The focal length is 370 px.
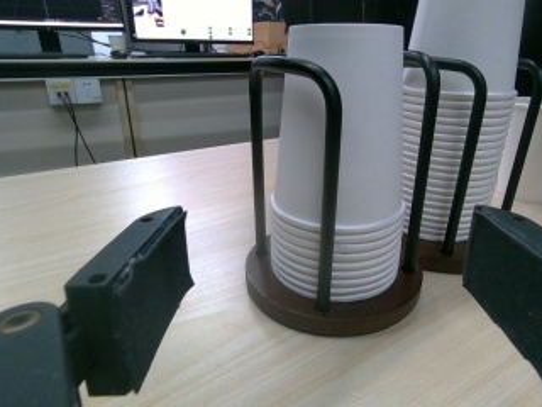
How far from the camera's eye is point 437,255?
234 millimetres

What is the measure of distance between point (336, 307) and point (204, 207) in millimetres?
186

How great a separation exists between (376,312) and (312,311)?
33 mm

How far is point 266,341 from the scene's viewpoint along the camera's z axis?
7.29 inches

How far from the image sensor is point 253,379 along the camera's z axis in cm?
16.3

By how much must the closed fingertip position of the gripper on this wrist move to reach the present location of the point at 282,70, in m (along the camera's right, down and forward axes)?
(-0.011, -0.064, 0.042)

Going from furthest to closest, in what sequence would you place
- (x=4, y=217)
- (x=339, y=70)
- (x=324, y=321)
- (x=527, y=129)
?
(x=4, y=217) > (x=527, y=129) > (x=324, y=321) > (x=339, y=70)

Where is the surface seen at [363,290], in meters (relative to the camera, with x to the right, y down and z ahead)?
(0.049, 0.046, 0.193)

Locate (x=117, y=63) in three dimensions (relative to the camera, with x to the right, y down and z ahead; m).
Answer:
(-0.578, -0.529, 1.421)

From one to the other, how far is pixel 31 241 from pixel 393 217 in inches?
10.41

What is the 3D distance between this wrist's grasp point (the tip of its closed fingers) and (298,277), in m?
0.09

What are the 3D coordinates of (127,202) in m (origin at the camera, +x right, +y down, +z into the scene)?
(-0.134, -0.001, 0.355)

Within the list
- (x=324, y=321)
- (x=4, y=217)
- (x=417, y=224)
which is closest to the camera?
(x=324, y=321)

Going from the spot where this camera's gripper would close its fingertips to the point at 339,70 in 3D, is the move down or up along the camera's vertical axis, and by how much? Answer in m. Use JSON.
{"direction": "up", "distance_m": 0.065}

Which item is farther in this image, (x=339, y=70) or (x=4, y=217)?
(x=4, y=217)

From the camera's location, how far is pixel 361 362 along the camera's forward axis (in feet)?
0.56

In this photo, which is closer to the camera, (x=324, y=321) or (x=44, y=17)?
(x=324, y=321)

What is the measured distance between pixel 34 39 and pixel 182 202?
200.9cm

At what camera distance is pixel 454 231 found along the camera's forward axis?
22.7 cm

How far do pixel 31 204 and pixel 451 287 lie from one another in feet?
1.18

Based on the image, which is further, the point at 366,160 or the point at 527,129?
the point at 527,129

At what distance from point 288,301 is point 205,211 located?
161mm

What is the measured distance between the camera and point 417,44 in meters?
0.23

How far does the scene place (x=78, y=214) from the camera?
12.94 inches

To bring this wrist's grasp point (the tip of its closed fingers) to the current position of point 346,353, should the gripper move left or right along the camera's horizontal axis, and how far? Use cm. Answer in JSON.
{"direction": "right", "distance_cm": 2.0}

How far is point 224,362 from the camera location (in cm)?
17.3

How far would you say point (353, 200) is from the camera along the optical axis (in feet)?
0.57
